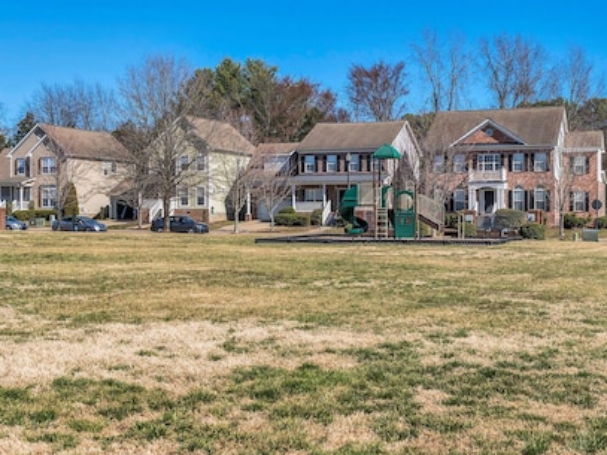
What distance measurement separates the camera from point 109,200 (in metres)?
68.4

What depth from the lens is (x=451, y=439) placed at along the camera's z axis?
205 inches

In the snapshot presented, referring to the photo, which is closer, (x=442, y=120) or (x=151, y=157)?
(x=151, y=157)

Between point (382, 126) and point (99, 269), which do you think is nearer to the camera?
point (99, 269)

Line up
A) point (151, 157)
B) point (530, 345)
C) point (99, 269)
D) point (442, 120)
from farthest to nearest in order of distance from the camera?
point (442, 120) > point (151, 157) > point (99, 269) > point (530, 345)

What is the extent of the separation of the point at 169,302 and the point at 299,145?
172 feet

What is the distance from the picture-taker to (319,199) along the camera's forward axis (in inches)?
2456

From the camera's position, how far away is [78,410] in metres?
6.01

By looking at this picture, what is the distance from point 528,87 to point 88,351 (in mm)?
69593

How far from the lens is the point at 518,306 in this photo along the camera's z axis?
12068mm

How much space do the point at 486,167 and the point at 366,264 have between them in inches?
1595

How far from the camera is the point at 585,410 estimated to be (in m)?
5.88

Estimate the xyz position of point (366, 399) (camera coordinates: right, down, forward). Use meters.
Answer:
(0.53, 1.44, 6.28)

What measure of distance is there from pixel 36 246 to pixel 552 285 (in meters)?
20.2

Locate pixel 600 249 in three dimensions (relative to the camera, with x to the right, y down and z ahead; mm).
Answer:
(11668, 880, 28958)

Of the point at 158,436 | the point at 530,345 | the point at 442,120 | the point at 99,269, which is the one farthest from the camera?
the point at 442,120

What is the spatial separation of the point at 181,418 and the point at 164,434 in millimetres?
392

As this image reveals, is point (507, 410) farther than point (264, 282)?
No

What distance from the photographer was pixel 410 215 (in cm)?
3407

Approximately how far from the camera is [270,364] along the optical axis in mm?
7652

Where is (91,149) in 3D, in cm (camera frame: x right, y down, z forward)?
(-1909, -702, 6872)

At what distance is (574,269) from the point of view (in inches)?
766

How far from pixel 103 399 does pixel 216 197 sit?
192ft
